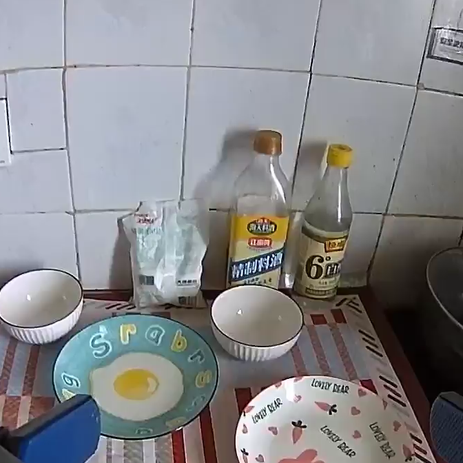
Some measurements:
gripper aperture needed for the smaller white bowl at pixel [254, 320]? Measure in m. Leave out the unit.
0.12
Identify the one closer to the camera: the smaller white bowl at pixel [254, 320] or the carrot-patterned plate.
carrot-patterned plate
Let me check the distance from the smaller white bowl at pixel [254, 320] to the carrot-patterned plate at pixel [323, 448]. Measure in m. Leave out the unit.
0.20
